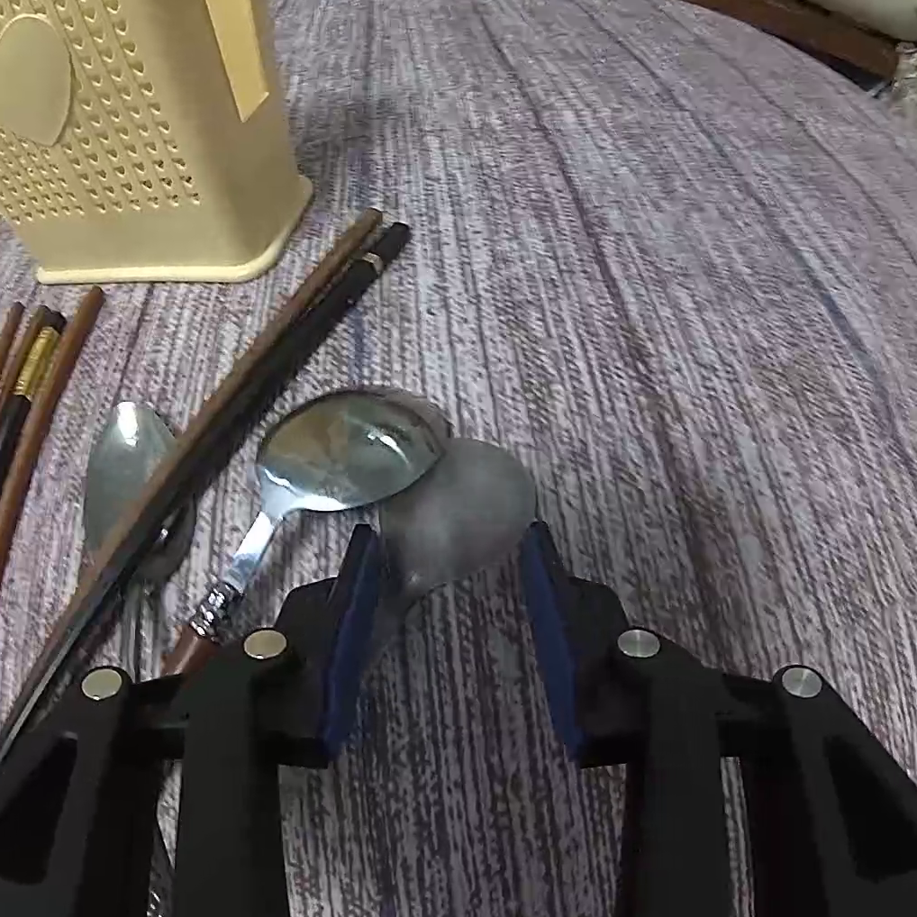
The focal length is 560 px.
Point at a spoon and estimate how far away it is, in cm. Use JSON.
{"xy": [450, 527], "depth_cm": 12.8}
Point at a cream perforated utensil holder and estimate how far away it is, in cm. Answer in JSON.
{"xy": [90, 48], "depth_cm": 10.6}
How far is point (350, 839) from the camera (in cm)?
9.1
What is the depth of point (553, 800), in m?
0.094
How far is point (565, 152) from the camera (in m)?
0.219
